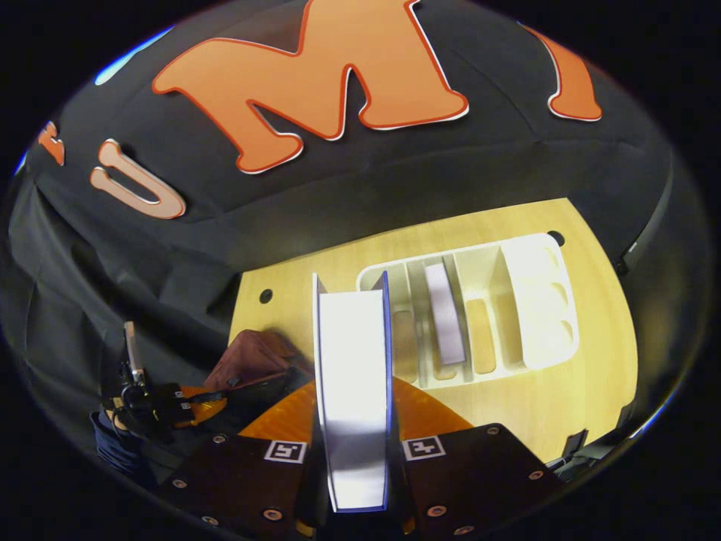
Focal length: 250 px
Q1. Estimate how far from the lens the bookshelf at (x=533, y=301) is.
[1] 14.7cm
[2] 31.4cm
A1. 2

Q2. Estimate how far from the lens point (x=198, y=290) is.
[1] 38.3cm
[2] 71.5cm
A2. 2

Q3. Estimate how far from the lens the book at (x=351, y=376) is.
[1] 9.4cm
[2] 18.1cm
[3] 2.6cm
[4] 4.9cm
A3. 1

